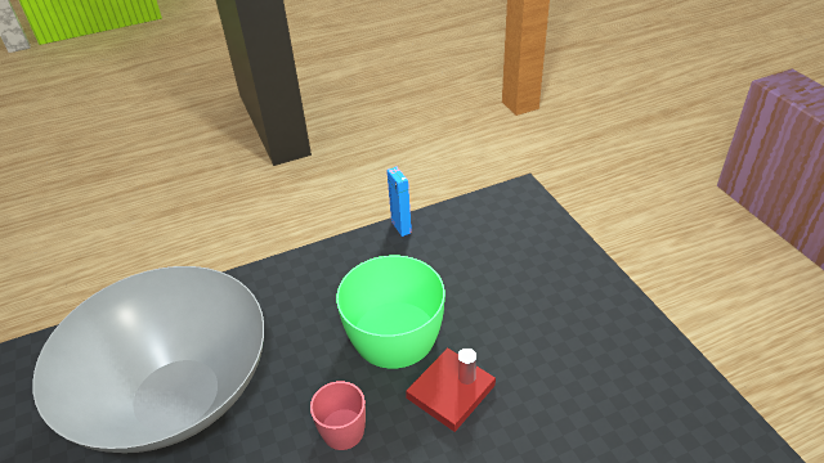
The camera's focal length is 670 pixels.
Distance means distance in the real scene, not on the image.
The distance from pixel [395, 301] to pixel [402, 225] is 107 mm.
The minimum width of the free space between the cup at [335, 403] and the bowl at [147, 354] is 55 mm.
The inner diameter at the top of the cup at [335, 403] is 43 mm.
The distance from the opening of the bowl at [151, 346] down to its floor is 74 mm.
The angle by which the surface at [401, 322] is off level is 0 deg.
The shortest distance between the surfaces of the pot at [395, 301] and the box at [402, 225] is 94 mm.
